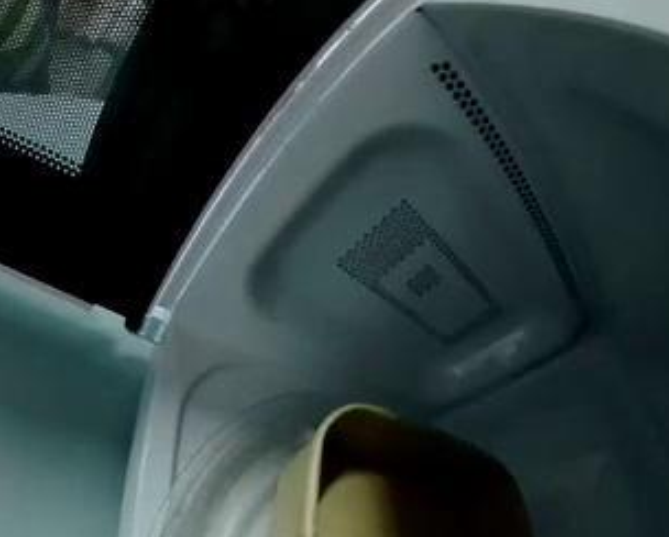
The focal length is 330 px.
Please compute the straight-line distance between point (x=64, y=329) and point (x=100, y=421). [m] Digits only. 0.068
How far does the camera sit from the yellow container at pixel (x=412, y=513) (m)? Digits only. 0.129
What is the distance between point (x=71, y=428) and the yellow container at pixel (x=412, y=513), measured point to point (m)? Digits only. 0.208
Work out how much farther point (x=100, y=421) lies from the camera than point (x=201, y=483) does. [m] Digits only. 0.027
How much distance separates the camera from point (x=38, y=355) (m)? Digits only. 0.167
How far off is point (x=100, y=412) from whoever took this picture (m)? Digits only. 0.171
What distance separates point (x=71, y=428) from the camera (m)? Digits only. 0.152
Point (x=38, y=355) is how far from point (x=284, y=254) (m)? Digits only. 0.179
